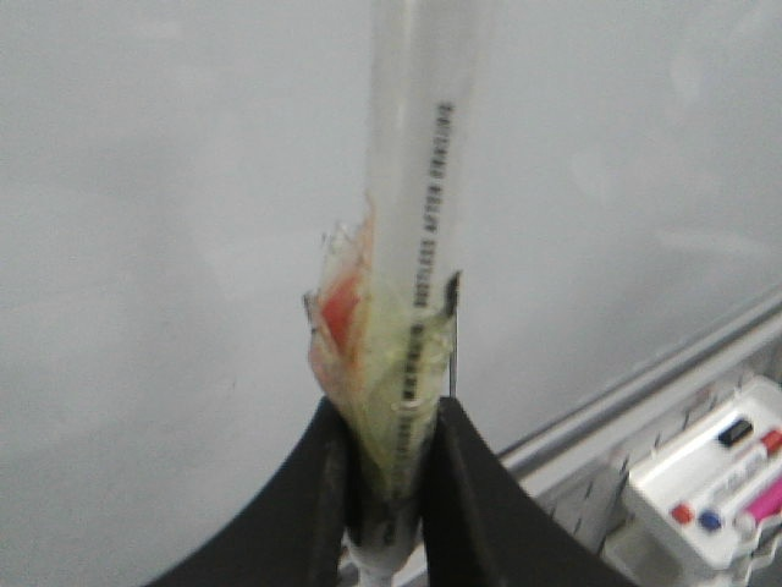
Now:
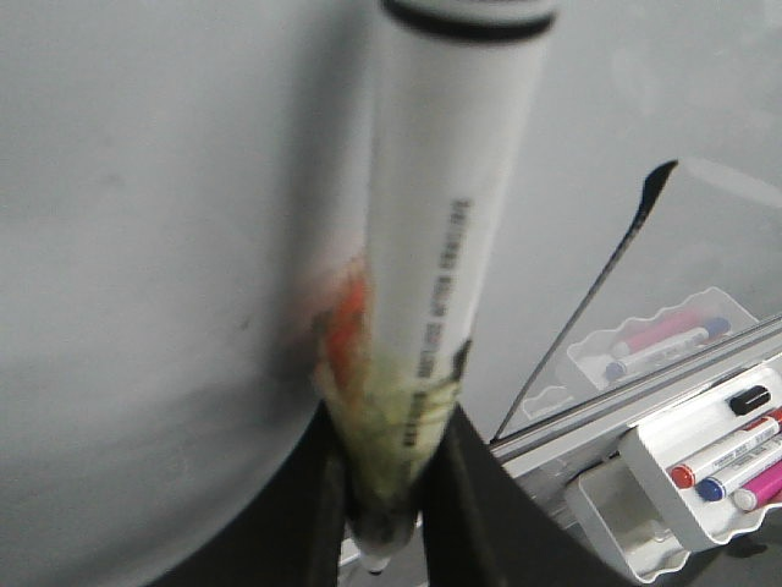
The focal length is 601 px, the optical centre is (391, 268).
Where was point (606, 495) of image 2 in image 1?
[639, 556]
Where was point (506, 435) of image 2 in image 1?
hidden
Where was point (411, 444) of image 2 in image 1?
moved
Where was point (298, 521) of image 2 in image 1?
on the gripper
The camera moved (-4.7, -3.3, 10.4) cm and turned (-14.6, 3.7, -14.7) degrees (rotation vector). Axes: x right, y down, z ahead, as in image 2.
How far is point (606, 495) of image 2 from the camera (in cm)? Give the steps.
Same point in image 1: (639, 556)
Lens distortion: small
With the camera's turn undone = (639, 556) rotated by (14.6, -3.7, 14.7) degrees = (522, 424)
Disparity in x = 522 - 606 = -84 px
Pixels from centre = 522 - 391 = 131 px
Depth = (focal length * move right - pixels from centre * move ahead) / disparity = (601 * (-4.7) - 131 * 10.4) / (-84) = (-2824.7 - 1362.4) / (-84) = -4187.1 / (-84) = 49.8 cm
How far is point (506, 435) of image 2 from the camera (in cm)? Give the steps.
Same point in image 1: hidden, so can't triangulate
Depth: about 23.9 cm
